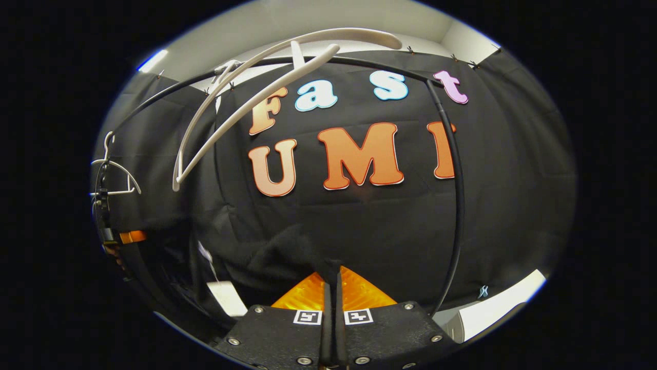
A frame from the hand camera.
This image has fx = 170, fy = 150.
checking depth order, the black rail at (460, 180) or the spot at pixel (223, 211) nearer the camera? the black rail at (460, 180)
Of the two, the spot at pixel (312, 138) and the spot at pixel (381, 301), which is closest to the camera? the spot at pixel (381, 301)
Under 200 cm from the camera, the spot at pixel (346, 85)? yes
